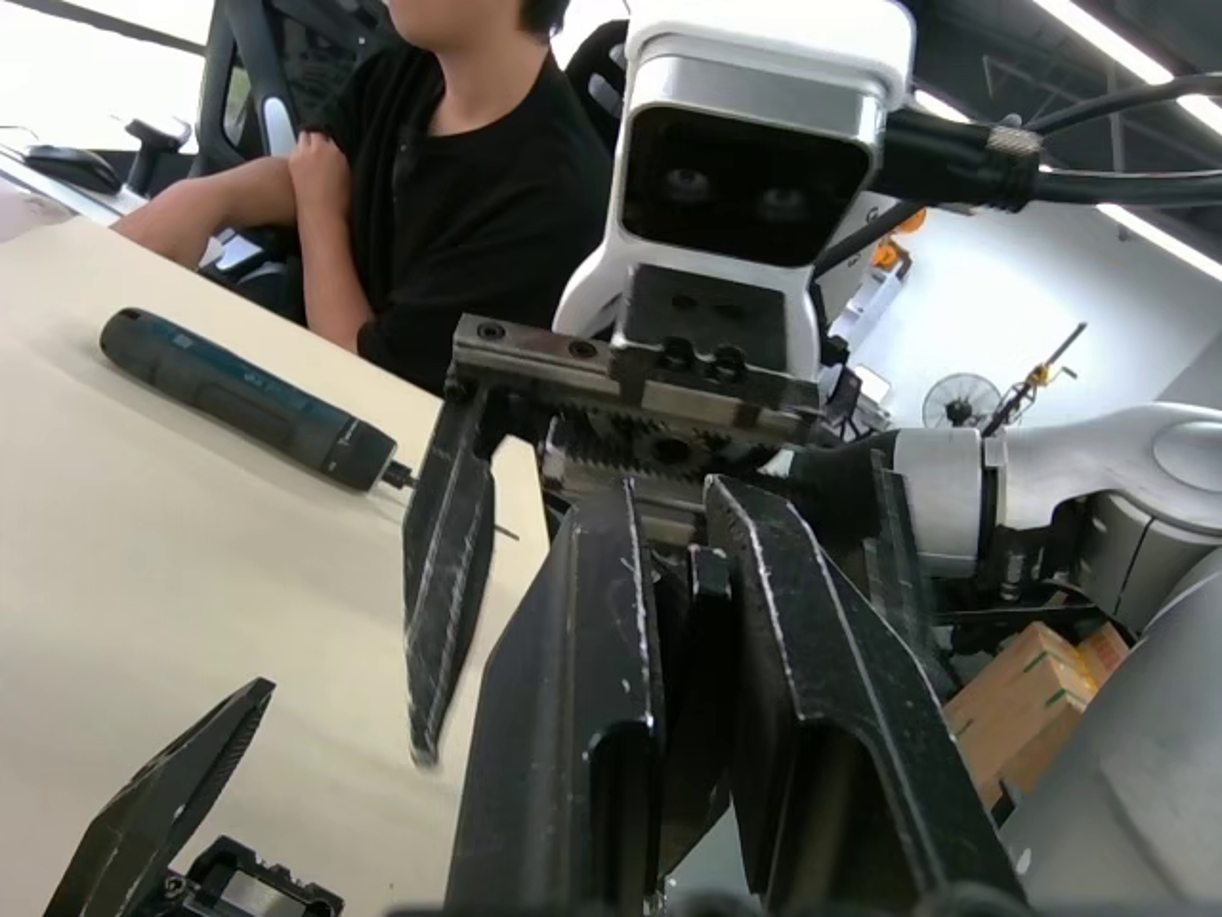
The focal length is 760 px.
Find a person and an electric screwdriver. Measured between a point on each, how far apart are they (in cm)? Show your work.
Person: at (459, 172), depth: about 86.4 cm
Electric screwdriver: at (247, 404), depth: about 44.2 cm
Offset across the image: about 29.7 cm
Depth offset = 86.4 - 44.2 = 42.2 cm
Straight-line distance = sqrt(offset across the image^2 + depth offset^2) = sqrt(29.7^2 + 42.2^2) = 51.6 cm
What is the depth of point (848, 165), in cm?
12.1
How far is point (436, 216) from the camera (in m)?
0.878
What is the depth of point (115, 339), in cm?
42.4
